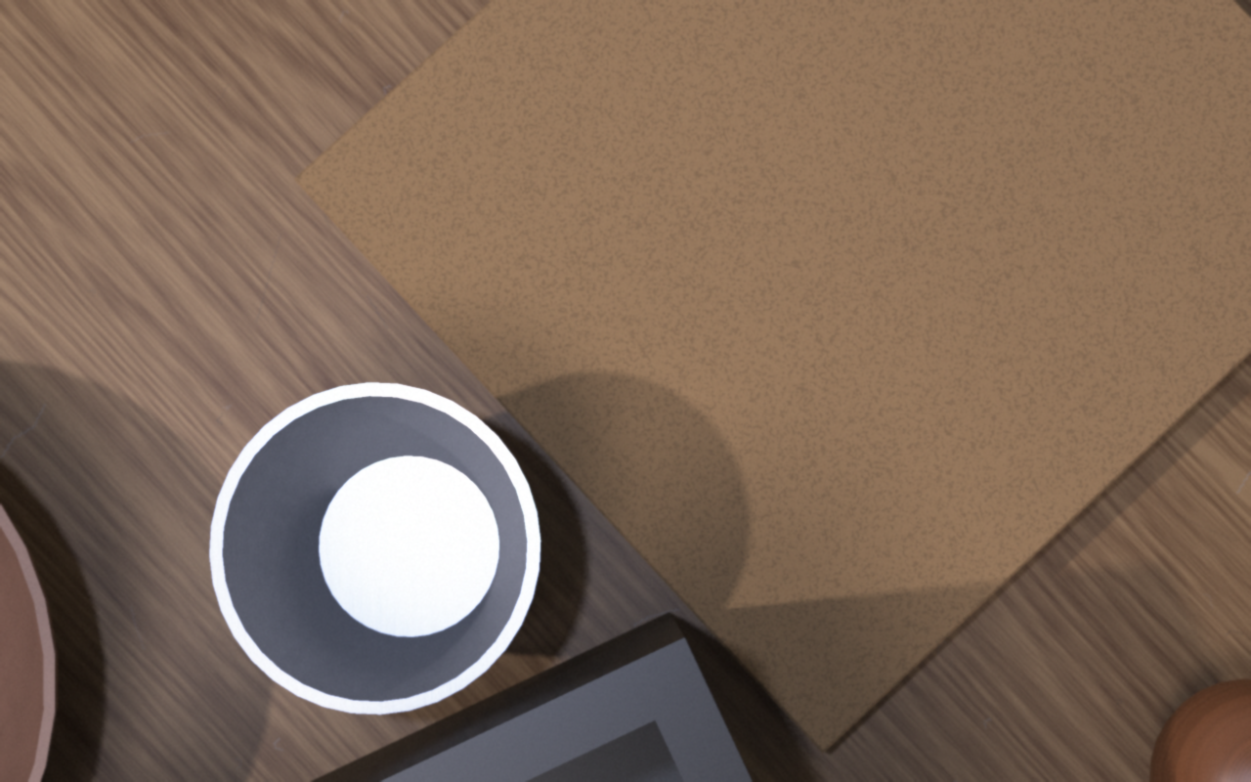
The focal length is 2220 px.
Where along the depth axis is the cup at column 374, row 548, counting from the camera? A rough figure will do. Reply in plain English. Approximately 66 centimetres.
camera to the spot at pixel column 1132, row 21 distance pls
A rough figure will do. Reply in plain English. About 65 centimetres from the camera.
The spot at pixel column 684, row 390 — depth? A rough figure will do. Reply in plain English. Close to 64 centimetres.
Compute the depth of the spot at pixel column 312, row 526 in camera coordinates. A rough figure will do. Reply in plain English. Somewhere near 65 centimetres.
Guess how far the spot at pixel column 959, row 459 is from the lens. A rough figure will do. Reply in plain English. It's about 64 centimetres away.
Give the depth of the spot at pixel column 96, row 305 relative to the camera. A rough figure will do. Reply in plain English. Estimated at 67 centimetres.
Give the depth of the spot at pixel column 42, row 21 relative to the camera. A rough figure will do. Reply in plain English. Depth: 67 centimetres.
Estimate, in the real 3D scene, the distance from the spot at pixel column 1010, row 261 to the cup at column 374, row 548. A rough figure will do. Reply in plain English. Straight line: 20 centimetres.
